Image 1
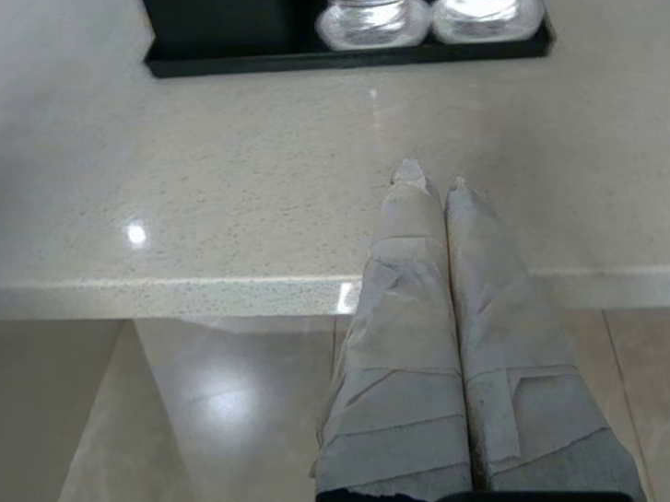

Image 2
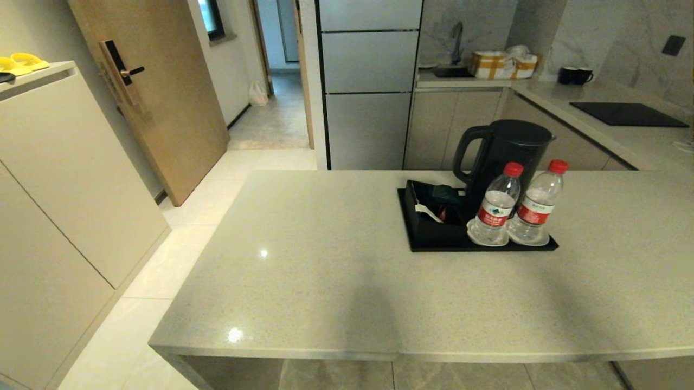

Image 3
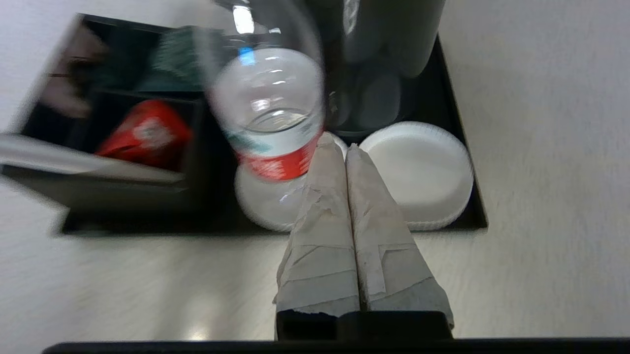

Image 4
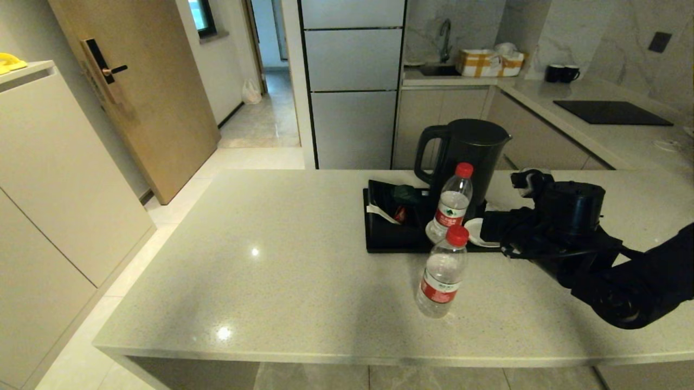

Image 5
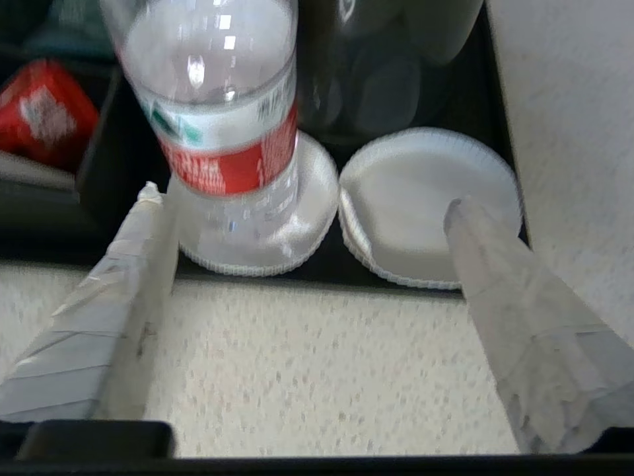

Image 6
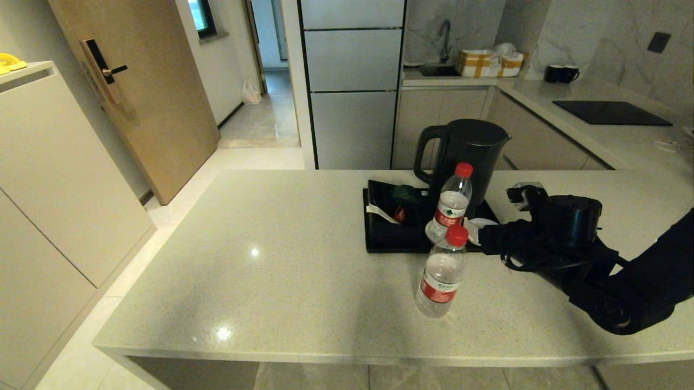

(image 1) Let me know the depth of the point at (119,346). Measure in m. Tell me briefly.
Roughly 1.398 m from the viewpoint.

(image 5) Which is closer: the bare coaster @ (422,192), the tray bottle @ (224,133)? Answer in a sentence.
That would be the tray bottle.

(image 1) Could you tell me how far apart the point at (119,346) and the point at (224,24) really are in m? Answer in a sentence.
The distance is about 1.063 m.

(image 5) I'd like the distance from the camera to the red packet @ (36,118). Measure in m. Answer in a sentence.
The red packet @ (36,118) sits about 0.214 m away.

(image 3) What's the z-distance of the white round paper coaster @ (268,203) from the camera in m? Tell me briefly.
0.261 m.

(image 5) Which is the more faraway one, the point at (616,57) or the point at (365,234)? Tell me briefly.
Probably the point at (616,57).

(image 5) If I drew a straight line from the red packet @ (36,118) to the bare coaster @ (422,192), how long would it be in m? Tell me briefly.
roughly 0.214 m

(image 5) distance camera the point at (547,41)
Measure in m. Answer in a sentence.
That's 0.314 m.

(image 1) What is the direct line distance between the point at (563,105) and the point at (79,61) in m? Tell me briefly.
Estimated: 0.413 m.

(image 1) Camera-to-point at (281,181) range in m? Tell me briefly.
Estimated at 0.418 m.

